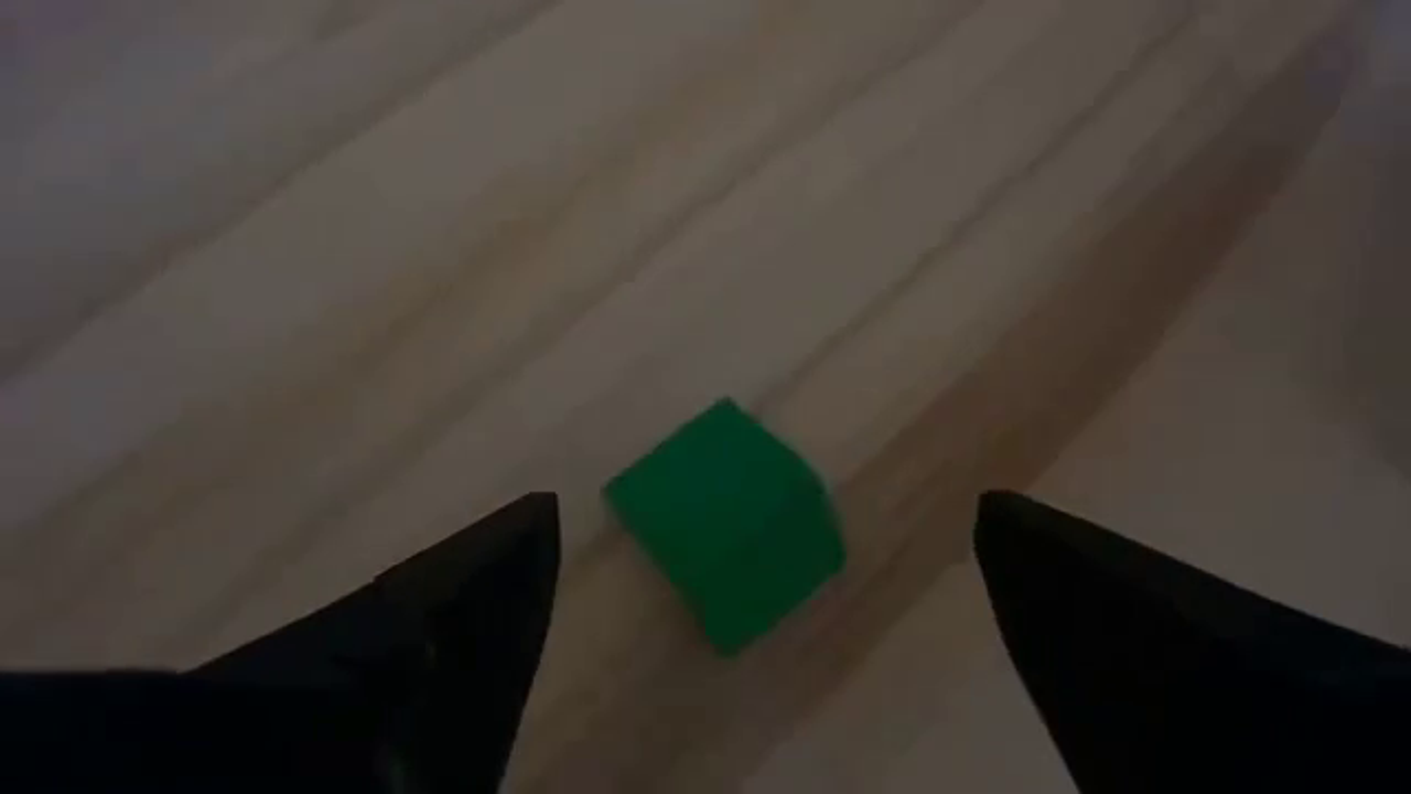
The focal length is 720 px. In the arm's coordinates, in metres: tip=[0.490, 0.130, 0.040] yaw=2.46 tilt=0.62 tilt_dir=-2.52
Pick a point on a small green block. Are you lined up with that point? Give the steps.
Small green block: at (717, 499)
Spot straight below the gripper: (744, 536)
Gap right in the image ≈ -0.005 m
Gap up in the image ≈ 0.008 m
Image right, in the arm's axes = (cos(yaw), sin(yaw)) = (cos(2.46), sin(2.46)) = (-0.777, 0.630)
Image up, in the arm's axes = (-sin(yaw), cos(yaw)) = (-0.630, -0.777)
Move = gap right * image right + gap up * image up = -0.005 * (-0.777, 0.630) + 0.008 * (-0.630, -0.777) = (-0.001, -0.009) m
Goal = tip + move = (0.490, 0.130) + (-0.001, -0.009) = (0.489, 0.121) m
Length of the move = sqrt((-0.001)^2 + (-0.009)^2) = 0.009 m
Lined up (within 0.02 m)? 0.009 < 0.02, so yes
